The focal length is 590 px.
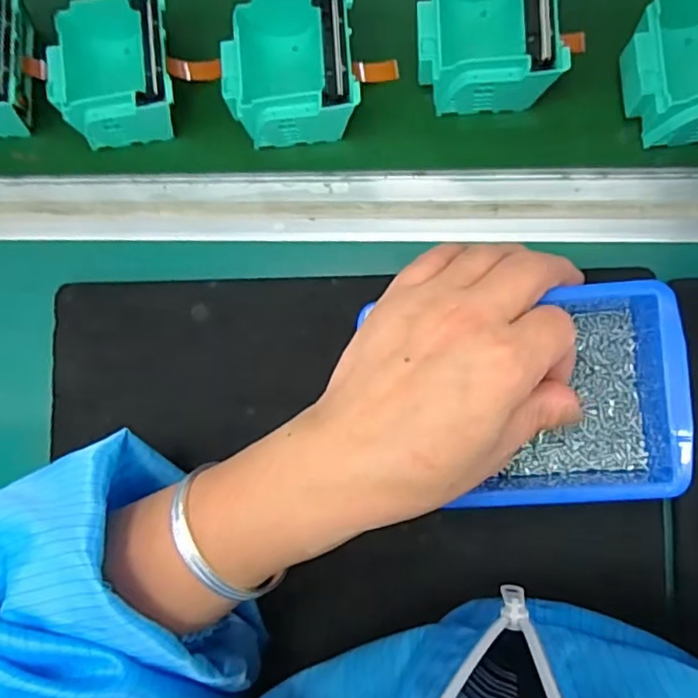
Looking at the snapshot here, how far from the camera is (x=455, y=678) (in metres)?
0.193

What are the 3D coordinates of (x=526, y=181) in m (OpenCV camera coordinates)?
(0.104, -0.098, 0.338)

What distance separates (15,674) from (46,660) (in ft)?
0.039

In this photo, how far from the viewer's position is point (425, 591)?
32.6 cm

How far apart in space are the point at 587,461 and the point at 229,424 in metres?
0.196

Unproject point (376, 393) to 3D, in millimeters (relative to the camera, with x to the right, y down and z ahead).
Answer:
(12, 18, 241)

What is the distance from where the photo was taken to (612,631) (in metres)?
0.255

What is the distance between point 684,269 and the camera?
299 mm

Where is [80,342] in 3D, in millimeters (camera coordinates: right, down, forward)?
(-159, -4, 375)

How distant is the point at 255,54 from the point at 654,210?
24.5 cm

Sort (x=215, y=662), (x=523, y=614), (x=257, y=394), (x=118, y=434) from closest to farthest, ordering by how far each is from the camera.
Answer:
(x=523, y=614)
(x=215, y=662)
(x=118, y=434)
(x=257, y=394)

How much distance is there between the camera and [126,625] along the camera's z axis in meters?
0.239

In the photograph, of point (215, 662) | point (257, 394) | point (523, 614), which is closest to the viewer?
point (523, 614)

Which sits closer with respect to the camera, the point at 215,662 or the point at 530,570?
the point at 215,662

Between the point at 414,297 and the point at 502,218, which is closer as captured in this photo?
the point at 414,297

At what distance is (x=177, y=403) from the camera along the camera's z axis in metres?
0.354

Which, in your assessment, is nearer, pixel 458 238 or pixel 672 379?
pixel 672 379

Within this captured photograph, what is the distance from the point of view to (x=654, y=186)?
1.052 feet

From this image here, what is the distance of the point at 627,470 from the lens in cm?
28.4

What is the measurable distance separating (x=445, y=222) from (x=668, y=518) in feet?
0.663

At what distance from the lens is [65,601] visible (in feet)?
0.794

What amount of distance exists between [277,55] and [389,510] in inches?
10.90

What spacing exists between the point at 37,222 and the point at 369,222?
0.211 m
